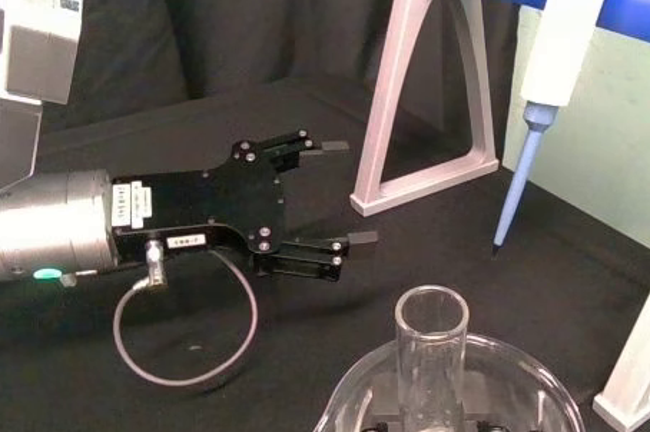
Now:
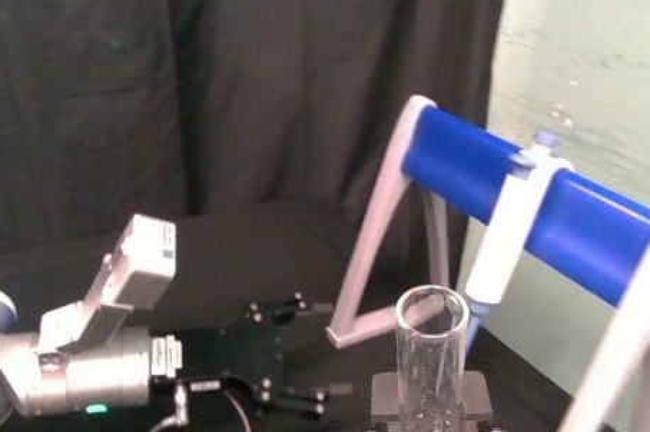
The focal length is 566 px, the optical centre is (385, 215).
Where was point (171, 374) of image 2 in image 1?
[137, 224]
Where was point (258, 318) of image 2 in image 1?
[251, 158]
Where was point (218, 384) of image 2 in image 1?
[203, 238]
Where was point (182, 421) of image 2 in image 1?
[158, 282]
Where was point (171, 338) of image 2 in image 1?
[137, 184]
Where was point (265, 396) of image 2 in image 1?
[264, 247]
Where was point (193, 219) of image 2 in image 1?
[191, 102]
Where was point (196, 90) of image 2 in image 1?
out of view
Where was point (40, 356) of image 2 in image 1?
out of view
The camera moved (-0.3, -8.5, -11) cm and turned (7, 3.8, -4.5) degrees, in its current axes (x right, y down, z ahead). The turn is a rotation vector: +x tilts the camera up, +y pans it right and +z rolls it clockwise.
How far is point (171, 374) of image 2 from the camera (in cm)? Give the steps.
Same point in image 1: (137, 224)
Lens distortion: small
Without the rotation = (137, 224) rotated by (-7, -3.8, 4.5) degrees = (86, 273)
Disparity in y = 273 − 374 = -101 px
Pixels from centre = 273 − 215 = 58 px
Depth = (focal length × move down − pixels from centre × move ahead) ÷ disparity = (566 × (-8.5) − 58 × (-11)) ÷ (-101) = (-4811 − (-638)) ÷ (-101) = -4173 ÷ (-101) = 41.3 cm
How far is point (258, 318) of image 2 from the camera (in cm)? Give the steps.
Same point in image 1: (251, 158)
Lens distortion: small
Without the rotation = (251, 158) rotated by (-7, -3.8, 4.5) degrees = (214, 215)
Disparity in y = 215 − 318 = -103 px
Pixels from centre = 215 − 215 = 0 px
Depth = (focal length × move down − pixels from centre × move ahead) ÷ disparity = (566 × (-8.5) − 0 × (-11)) ÷ (-103) = (-4811 − 0) ÷ (-103) = -4811 ÷ (-103) = 46.7 cm
